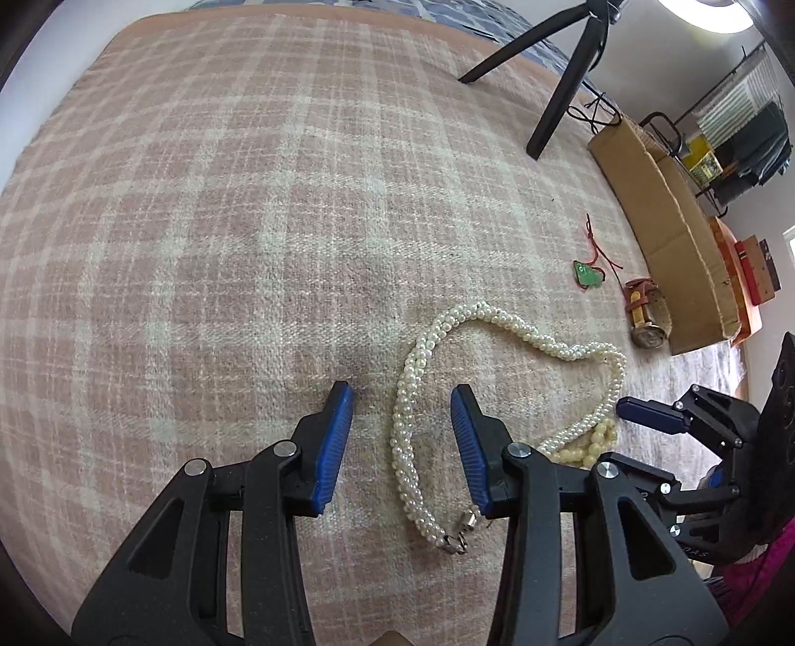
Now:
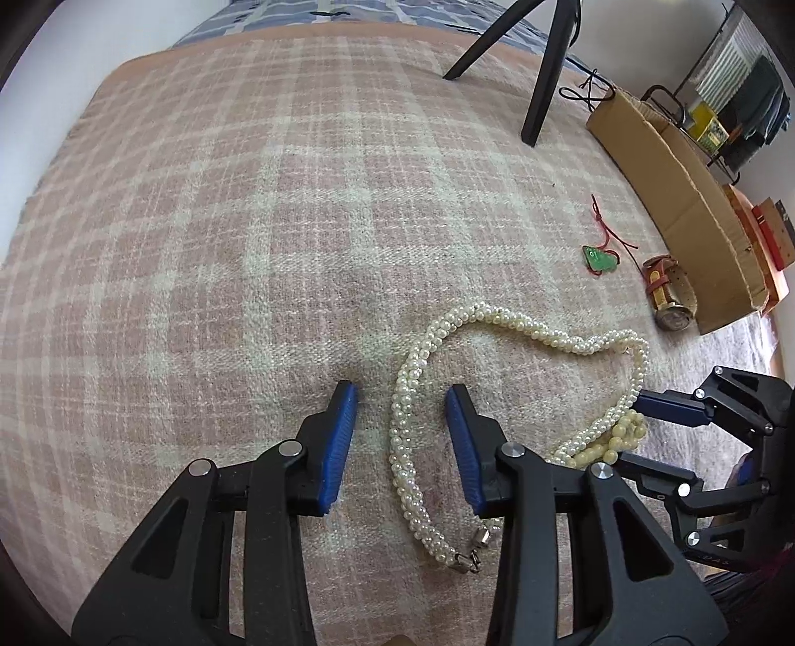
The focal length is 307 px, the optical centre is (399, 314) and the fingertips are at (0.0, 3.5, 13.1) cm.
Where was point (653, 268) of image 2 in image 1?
[635, 288]
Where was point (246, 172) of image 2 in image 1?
[265, 147]
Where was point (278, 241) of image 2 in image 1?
[294, 221]
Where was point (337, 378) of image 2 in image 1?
[343, 361]
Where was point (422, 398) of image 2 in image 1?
[424, 386]
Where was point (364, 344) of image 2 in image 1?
[373, 329]
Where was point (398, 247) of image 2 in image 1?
[410, 242]
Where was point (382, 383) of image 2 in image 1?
[388, 369]
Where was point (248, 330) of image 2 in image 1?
[259, 306]
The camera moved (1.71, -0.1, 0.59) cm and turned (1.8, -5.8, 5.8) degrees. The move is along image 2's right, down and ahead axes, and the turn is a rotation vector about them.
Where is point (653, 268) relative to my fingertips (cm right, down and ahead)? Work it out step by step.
Same point in image 1: (635, 288)
Lens distortion: too large to triangulate
Estimated depth: about 16.4 cm
Right of the camera: about 18.4 cm
Down from the camera: about -3.3 cm
Offset = (right, down, depth) - fingertips = (18.4, -3.3, 16.4) - (0.0, 3.5, 13.1) = (18.4, -6.8, 3.3) cm
Between the fingers? no
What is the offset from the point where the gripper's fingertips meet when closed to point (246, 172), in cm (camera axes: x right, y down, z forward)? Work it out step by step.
Same point in image 1: (265, 147)
Lens distortion: noticeable, but triangulation still works here
Without the rotation = (265, 147) rotated by (-1.8, 5.8, -5.8) degrees = (288, 178)
Parallax in x = 288 - 246 = 42 px
Pixels from centre = 288 - 399 = -111 px
Depth = (focal length * move right - pixels from centre * move ahead) / parallax = (307 * 1.71 - (-111) * 0.59) / 42 = (524.97 - (-65.49)) / 42 = 590.46 / 42 = 14.1 cm
Right of the camera: about -8.4 cm
Down from the camera: about -7.8 cm
Offset = (right, down, depth) - fingertips = (-8.4, -7.8, 14.1) - (0.0, 3.5, 13.1) = (-8.4, -11.3, 1.0) cm
Between the fingers? no
